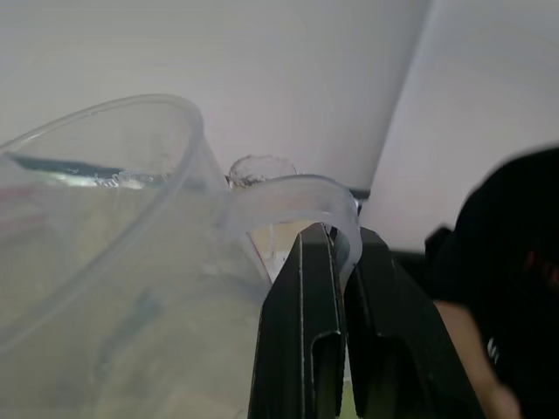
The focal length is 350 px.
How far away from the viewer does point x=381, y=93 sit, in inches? 33.6in
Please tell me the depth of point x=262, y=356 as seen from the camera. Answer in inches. 2.4in
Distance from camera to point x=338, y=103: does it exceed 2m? no
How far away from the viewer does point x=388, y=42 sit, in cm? 80.5cm
